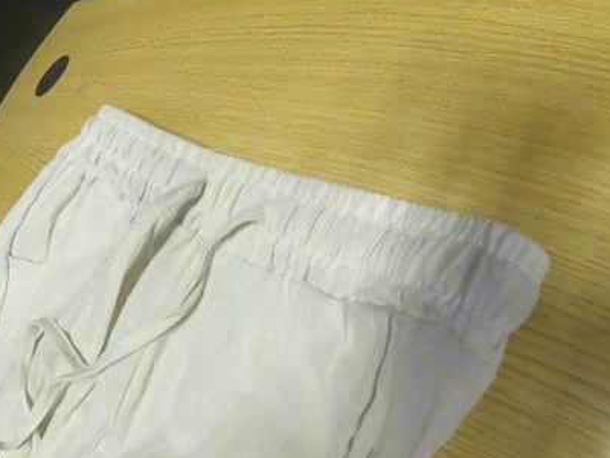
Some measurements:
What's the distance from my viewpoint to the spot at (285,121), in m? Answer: 0.23
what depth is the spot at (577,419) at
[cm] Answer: 12
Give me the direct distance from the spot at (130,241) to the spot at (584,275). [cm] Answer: 19
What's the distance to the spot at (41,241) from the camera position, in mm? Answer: 281
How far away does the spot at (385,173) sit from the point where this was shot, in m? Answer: 0.19
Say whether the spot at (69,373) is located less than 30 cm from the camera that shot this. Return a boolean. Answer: true
